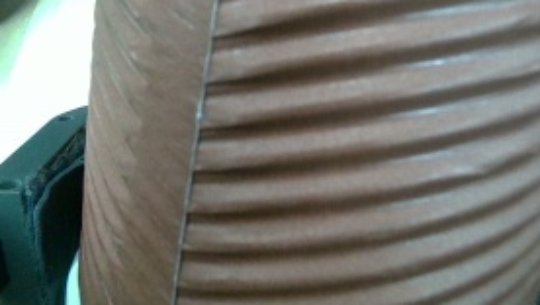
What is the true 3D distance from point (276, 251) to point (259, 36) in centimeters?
2.5 cm

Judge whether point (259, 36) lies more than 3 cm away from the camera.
yes

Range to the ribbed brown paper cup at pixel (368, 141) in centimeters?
4.8 cm

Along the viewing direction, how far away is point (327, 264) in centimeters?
5.2 cm

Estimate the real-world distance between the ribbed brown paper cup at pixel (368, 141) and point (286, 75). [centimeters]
1.2 cm

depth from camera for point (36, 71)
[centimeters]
15.9 cm

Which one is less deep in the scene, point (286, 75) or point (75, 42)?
point (286, 75)

